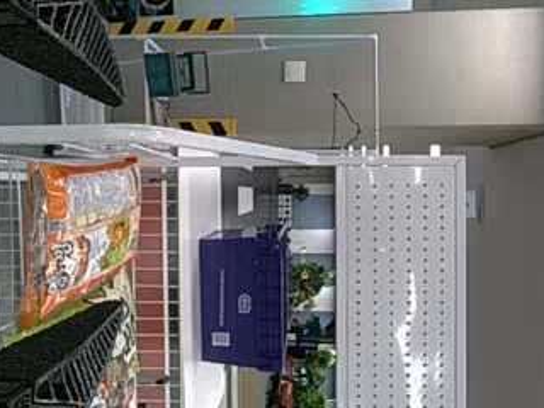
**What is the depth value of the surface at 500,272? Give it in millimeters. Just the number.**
2771

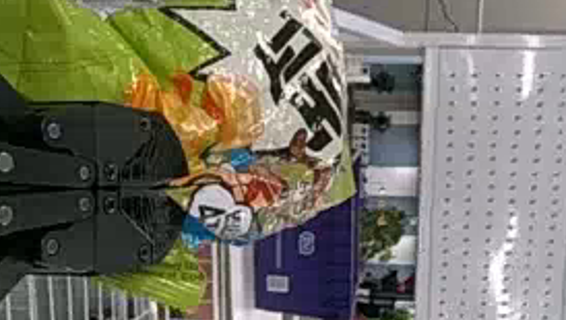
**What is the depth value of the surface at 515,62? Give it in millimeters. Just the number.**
487

